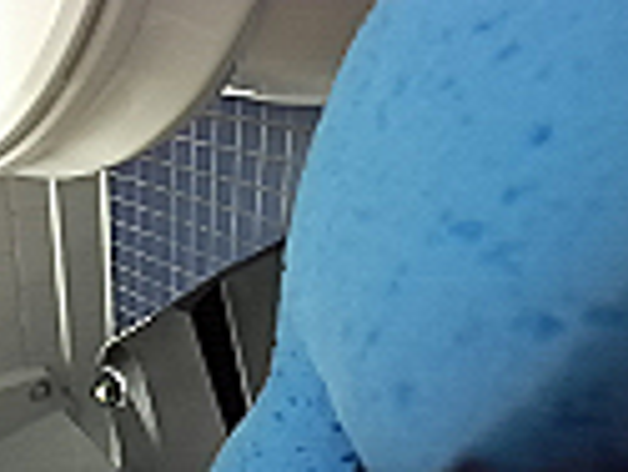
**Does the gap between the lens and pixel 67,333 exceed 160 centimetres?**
no

